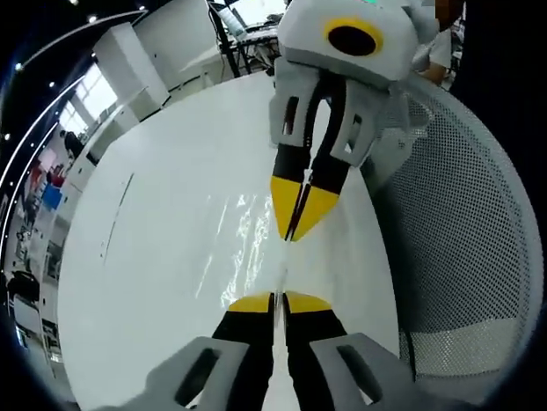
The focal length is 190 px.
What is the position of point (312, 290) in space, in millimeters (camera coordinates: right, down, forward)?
(45, 99, 199)

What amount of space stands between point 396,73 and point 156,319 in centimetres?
40.1

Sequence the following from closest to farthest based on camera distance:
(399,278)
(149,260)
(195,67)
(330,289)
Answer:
(330,289) → (399,278) → (149,260) → (195,67)

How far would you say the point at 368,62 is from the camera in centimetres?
7.7

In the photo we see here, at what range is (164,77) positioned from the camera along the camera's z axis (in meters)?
3.17

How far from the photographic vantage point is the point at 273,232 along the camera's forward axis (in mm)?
250

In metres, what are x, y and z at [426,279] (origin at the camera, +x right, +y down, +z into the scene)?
(0.207, 0.100, 0.174)

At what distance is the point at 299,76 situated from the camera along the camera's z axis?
10.8 centimetres

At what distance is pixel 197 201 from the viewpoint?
31.5 cm

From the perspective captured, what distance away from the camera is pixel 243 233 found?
0.26 m

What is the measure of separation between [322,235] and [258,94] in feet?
1.50

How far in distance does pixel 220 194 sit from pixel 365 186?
23.2 cm

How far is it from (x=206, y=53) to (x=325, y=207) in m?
2.65

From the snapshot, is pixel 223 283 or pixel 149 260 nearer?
pixel 223 283

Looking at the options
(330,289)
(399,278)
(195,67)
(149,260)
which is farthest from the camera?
(195,67)

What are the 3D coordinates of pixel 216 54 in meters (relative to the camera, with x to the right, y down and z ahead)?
(-0.614, -1.616, 1.441)

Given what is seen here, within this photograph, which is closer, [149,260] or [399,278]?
[399,278]

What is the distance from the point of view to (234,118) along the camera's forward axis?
0.43 meters

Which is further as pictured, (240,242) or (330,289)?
(240,242)

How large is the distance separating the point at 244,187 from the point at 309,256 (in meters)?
0.15

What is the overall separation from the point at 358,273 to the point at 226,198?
8.92 inches

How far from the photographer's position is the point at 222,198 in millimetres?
304

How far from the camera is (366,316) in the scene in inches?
6.50
